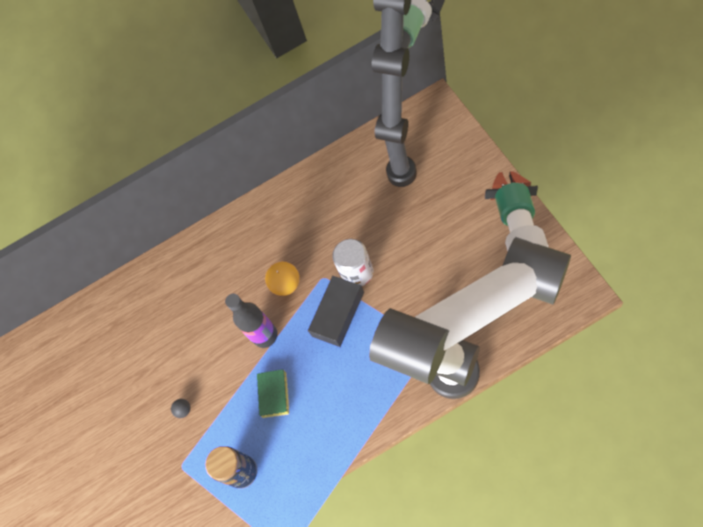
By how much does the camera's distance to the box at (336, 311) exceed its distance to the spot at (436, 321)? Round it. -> It's 55 cm farther away.
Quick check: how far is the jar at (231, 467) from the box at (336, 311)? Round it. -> Close to 40 cm.
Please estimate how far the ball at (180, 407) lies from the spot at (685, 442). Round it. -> About 139 cm apart.
